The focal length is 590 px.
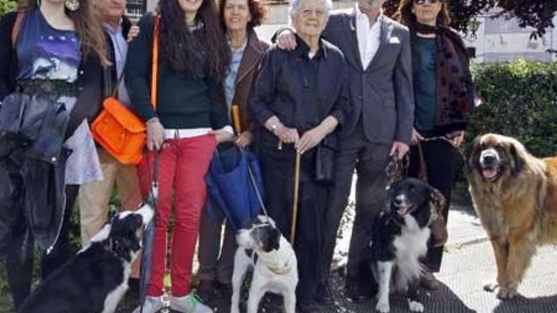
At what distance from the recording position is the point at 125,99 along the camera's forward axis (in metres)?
3.91

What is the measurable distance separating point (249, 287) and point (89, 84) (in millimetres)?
1782

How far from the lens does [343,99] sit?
399 cm

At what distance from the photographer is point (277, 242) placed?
3.66 metres

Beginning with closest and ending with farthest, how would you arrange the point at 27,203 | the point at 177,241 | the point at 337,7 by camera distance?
the point at 27,203, the point at 177,241, the point at 337,7

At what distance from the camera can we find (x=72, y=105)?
136 inches

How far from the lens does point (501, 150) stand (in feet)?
14.4

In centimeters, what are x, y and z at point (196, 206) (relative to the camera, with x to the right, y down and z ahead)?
(-54, 33, 391)

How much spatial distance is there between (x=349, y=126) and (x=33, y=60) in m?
2.02

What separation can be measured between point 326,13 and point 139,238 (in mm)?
1843

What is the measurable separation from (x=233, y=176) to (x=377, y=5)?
61.8 inches

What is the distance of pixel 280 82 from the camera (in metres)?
3.84

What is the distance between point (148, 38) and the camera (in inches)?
147

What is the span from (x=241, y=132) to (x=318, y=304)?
1.35m

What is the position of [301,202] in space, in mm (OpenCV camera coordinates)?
(158, 315, 4034)

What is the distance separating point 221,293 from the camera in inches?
175

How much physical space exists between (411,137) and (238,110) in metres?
1.26

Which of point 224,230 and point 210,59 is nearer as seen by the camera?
point 210,59

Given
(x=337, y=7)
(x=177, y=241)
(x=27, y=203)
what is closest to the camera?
(x=27, y=203)

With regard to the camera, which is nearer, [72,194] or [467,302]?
[72,194]

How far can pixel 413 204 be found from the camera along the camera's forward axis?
4077mm

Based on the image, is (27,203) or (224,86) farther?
(224,86)

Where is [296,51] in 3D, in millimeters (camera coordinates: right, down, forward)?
(119, -687, 3861)
